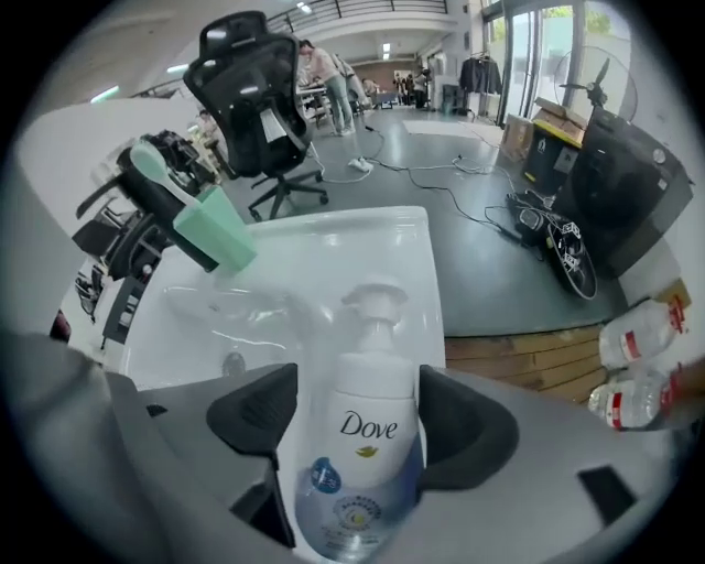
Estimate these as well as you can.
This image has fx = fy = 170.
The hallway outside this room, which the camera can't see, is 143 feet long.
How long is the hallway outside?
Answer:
The hallway outside is 143 feet long.
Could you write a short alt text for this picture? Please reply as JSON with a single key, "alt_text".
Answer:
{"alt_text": "Fisheye view of a gripper at a white Dove pump bottle by a white sink, with an office chair and people in a large room behind."}
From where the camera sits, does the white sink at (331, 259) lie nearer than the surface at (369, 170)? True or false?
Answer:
true
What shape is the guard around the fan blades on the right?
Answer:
Round
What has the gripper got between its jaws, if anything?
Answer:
It has a white Dove pump bottle between its jaws.
